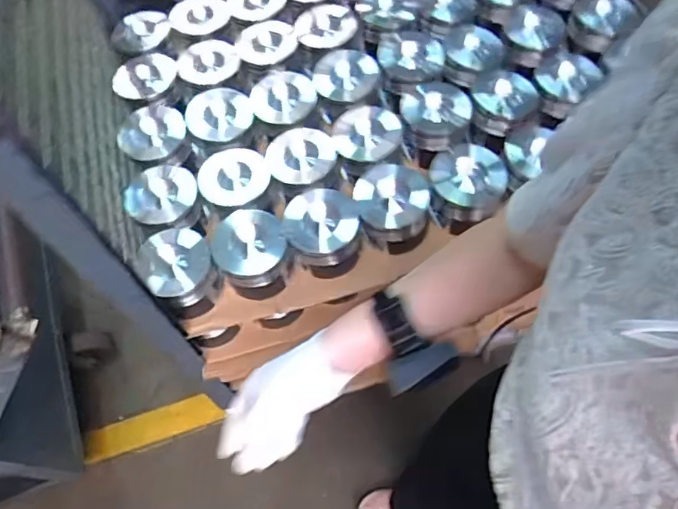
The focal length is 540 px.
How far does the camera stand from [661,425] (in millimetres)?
257

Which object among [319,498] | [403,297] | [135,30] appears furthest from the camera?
[319,498]

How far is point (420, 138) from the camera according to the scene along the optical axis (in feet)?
2.931

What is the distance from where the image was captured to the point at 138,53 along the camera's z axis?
1.074 m

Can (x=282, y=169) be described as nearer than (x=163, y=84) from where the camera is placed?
Yes

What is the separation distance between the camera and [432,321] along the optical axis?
51.1cm

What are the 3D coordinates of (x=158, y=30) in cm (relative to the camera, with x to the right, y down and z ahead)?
(-36.4, -45.2, 109.2)

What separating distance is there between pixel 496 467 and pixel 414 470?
57.3 cm

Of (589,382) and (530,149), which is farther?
(530,149)

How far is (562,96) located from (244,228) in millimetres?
603

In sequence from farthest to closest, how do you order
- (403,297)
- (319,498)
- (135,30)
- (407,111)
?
(319,498) → (135,30) → (407,111) → (403,297)

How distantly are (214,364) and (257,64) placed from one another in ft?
1.834

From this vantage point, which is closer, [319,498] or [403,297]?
[403,297]

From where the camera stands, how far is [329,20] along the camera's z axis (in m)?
1.045

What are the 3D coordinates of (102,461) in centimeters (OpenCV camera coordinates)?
(-62.8, 55.0, 144.0)

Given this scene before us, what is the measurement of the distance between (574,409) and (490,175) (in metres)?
0.558

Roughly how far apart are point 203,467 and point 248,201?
89.2 cm

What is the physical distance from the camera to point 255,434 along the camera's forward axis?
1.848ft

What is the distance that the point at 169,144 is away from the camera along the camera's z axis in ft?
3.121

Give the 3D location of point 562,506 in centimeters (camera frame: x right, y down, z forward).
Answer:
(13.1, 14.8, 31.9)

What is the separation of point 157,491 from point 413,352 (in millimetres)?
1196

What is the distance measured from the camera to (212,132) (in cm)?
94.7

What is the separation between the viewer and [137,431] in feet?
4.864
